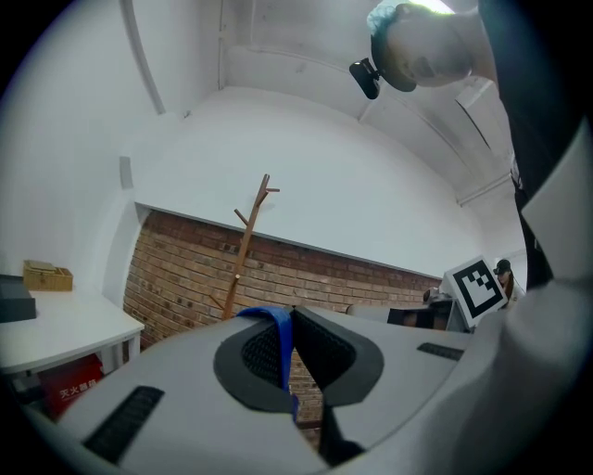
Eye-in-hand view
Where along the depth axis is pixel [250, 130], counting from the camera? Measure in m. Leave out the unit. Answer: 0.958
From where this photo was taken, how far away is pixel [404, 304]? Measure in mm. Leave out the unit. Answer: 980
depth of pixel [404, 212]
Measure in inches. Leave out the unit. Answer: 42.1
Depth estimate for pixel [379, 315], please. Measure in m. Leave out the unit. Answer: 0.139
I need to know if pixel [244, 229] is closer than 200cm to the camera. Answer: Yes.
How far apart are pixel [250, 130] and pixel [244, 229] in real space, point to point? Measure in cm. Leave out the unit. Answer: 86.7
